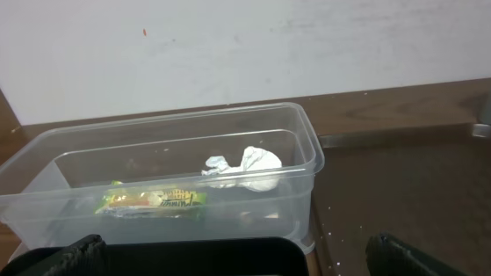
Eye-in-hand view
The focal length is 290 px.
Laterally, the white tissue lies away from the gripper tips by 0.03 m right.
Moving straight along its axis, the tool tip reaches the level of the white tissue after 0.23 m.
